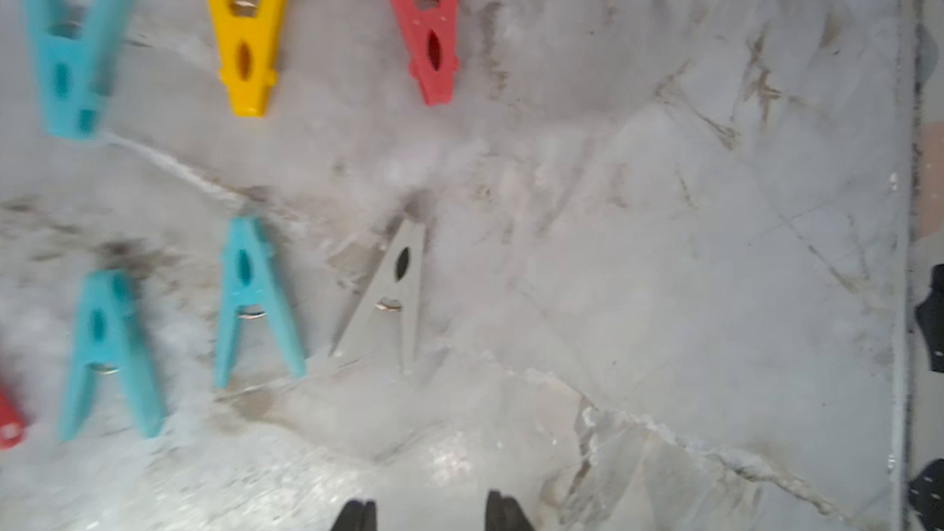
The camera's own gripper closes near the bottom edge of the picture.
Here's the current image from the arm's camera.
For the tool tip to get to the red clothespin at 425,26, move it 0.4 cm left, 7.7 cm up and 10.7 cm forward.
Along the gripper's pointing direction, the teal clothespin at 247,265 lies ahead of the fingertips by 8.2 cm.
With respect to the fingers, the teal clothespin at 247,265 is located on the left.
I need to move sideways to line up with the grey clothespin at 392,292, and the move is 1.6 cm left.
In the gripper frame, the vertical correction needed to align with the teal clothespin at 247,265 is 0.9 cm up.
